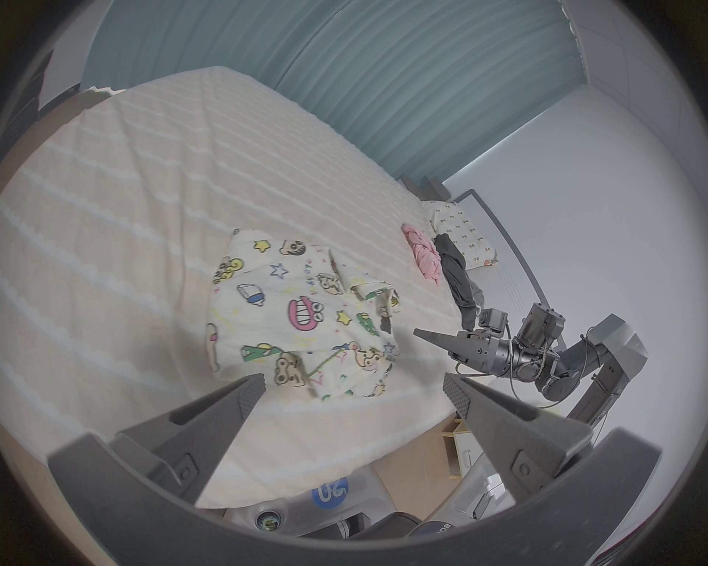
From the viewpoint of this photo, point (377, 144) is 132.3 cm away.
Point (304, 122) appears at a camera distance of 70.8 cm.
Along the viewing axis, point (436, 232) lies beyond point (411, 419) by 97.2 cm.
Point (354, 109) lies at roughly 104.9 cm from the camera.
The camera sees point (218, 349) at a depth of 16.3 cm.
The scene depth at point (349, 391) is 26.5 cm.
